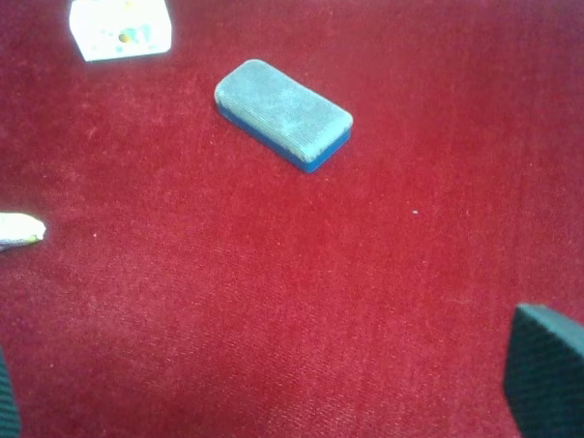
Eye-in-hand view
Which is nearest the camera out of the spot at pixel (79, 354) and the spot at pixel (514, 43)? the spot at pixel (79, 354)
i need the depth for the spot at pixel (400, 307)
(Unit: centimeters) 39.4 cm
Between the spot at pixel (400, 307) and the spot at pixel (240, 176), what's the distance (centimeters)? 16.5 cm
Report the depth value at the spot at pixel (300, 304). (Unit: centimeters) 40.0 cm
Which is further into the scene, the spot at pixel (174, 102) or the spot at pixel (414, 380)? the spot at pixel (174, 102)
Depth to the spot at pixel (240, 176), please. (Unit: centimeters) 46.9 cm
